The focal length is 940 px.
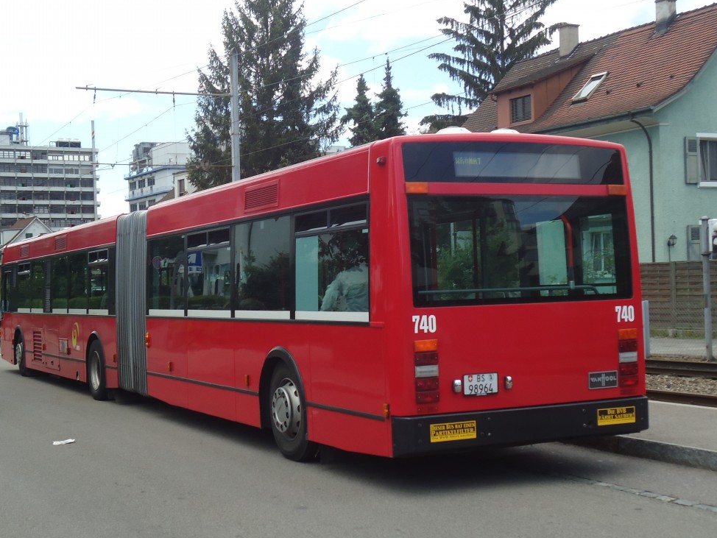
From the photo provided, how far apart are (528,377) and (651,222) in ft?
82.8

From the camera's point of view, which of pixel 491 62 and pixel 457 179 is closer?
pixel 457 179

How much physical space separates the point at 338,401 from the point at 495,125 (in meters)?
31.7

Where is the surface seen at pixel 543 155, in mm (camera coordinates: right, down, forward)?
(1552, -950, 7968)

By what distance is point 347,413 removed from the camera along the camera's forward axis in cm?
787

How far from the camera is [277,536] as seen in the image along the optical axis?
619 cm

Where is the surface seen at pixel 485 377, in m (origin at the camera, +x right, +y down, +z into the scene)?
(1.00, 0.86, 7.45)

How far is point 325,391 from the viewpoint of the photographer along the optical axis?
8224 mm

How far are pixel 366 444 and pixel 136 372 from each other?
264 inches

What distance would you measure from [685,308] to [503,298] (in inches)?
809

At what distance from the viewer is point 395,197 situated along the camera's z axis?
24.1ft

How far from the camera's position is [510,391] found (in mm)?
7542

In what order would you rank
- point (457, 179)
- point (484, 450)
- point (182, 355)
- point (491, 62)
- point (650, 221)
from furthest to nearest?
point (491, 62) > point (650, 221) > point (182, 355) > point (484, 450) > point (457, 179)

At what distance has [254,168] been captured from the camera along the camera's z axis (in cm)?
5040

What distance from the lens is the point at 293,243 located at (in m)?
8.89

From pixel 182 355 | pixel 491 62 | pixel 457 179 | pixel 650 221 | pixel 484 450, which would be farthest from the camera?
pixel 491 62

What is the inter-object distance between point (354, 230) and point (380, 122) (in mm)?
43112

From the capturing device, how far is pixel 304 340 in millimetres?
8607

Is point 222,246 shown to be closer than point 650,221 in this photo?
Yes

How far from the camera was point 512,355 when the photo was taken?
7.58m

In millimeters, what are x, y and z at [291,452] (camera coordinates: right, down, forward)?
(-633, 1748, 8925)

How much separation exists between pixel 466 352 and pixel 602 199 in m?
1.97
